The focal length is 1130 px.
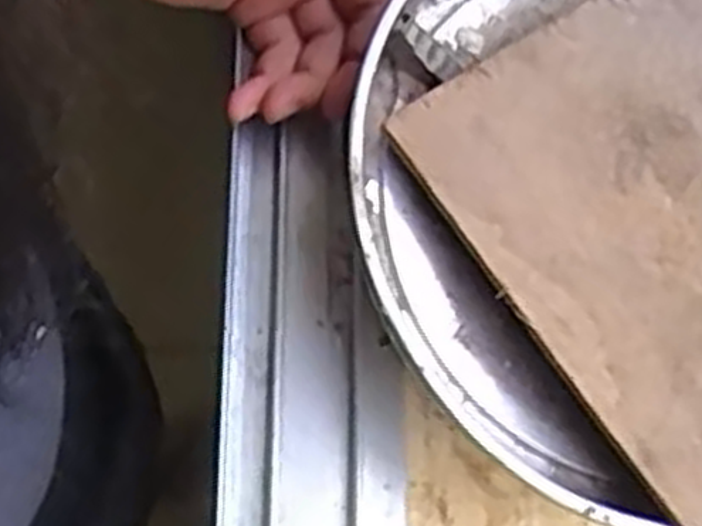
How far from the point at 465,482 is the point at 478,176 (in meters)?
0.134

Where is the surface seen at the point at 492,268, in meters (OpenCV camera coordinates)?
(0.047, 0.002, 0.378)

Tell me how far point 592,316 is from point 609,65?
10.0 centimetres

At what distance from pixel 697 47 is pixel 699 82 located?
15 millimetres

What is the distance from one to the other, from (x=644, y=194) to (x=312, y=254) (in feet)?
0.424

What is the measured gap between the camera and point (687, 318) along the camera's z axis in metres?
0.386

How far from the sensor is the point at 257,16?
426 mm

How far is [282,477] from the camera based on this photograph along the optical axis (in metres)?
0.416

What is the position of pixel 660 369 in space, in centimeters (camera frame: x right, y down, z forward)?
(10.1, 3.5, 37.5)

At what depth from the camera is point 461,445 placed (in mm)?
458

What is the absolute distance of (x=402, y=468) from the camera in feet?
1.433

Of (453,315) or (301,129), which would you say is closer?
(453,315)

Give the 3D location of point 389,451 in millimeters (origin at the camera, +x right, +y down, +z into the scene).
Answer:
(14, 72, 436)

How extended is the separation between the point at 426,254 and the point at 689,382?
0.096 m

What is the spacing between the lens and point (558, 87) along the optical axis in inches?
16.09

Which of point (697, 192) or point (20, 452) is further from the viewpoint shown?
point (20, 452)

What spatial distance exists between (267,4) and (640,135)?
14.3 cm

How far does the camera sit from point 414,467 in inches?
17.52

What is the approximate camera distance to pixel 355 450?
43.0cm

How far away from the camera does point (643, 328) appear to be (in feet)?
1.240

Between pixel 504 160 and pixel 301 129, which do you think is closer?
pixel 504 160
